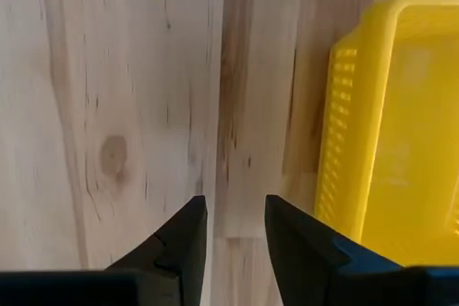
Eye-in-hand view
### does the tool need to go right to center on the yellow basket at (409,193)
yes

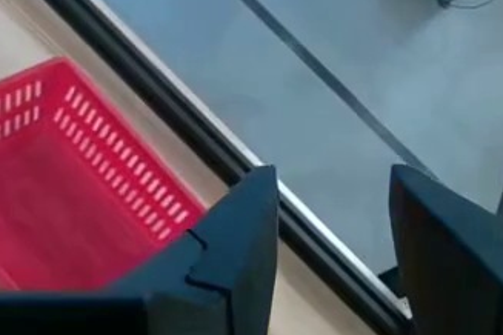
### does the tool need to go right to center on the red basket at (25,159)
no

